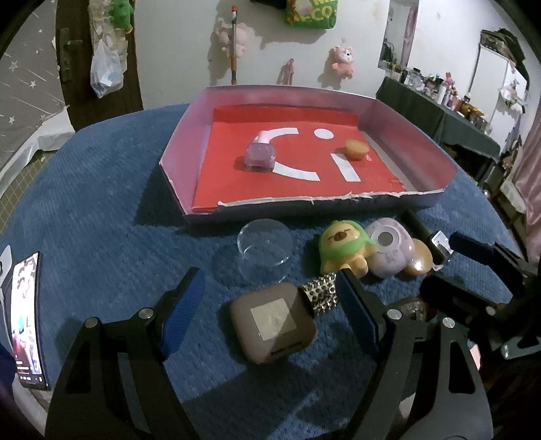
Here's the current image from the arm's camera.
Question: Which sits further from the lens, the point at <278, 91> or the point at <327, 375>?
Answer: The point at <278, 91>.

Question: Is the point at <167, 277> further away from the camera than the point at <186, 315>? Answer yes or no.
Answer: Yes.

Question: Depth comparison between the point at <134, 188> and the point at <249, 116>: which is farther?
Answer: The point at <249, 116>.

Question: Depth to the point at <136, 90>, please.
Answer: 40.8 inches.

